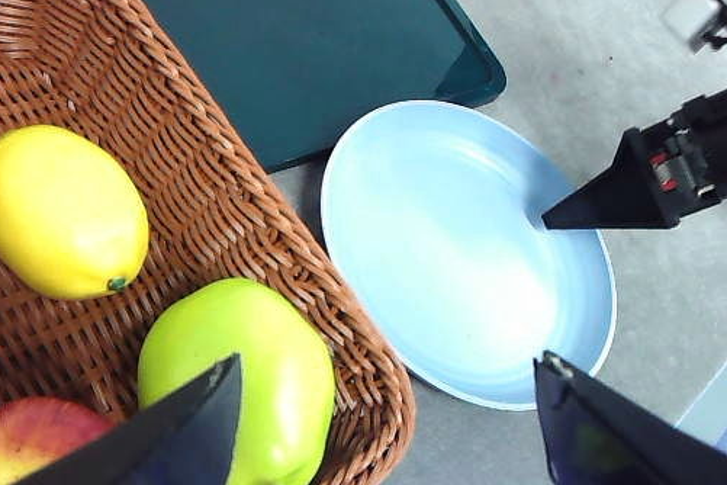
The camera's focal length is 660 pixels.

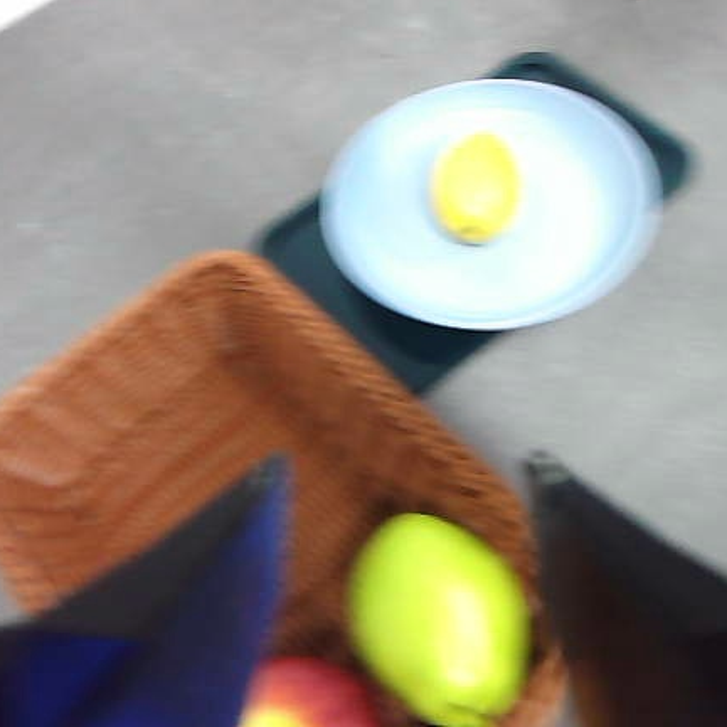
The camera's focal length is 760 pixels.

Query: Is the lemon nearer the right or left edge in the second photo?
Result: Right.
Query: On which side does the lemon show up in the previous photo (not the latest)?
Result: Left.
